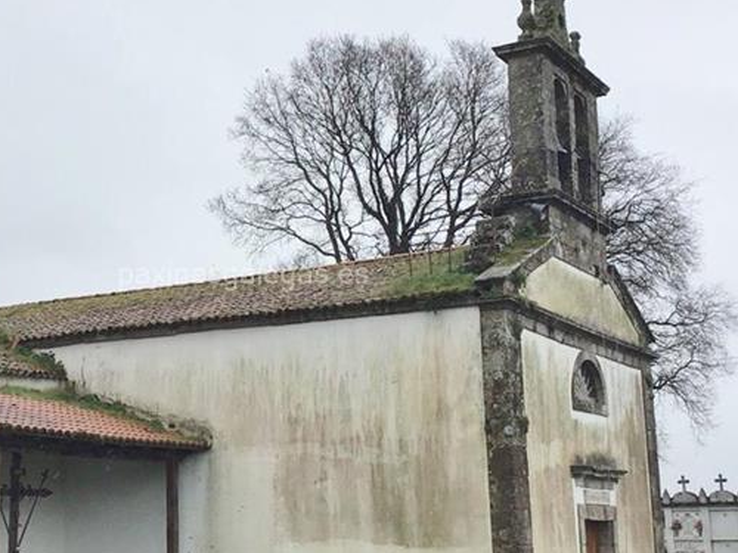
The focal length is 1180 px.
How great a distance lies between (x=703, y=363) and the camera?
30.8 m

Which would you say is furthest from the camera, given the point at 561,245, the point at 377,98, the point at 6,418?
the point at 377,98

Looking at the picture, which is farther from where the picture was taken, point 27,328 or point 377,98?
point 377,98

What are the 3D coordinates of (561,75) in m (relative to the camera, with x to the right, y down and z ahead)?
(3.10, -3.26, 19.67)

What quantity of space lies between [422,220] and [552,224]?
1747 centimetres

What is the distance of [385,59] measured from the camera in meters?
37.3

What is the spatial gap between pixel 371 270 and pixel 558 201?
3082 millimetres

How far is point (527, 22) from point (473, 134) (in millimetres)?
16919

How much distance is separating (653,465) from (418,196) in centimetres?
1622

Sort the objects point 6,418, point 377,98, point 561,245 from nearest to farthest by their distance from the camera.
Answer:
point 6,418 < point 561,245 < point 377,98

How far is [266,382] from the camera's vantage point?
17470mm

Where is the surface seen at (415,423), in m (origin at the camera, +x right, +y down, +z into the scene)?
(0.62, 2.00, 16.20)

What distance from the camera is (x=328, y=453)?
16.8m

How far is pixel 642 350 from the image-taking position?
21471mm

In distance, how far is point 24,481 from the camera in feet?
59.7

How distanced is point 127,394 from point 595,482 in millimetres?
7395

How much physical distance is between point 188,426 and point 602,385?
662 cm

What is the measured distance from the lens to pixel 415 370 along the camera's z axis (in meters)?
16.3

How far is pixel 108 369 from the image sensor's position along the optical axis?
19.2 m

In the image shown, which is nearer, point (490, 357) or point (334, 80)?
point (490, 357)

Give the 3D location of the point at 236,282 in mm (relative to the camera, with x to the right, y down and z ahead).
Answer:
(-2234, 100, 19922)

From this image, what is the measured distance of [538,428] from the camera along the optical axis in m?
16.5

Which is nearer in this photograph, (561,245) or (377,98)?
(561,245)
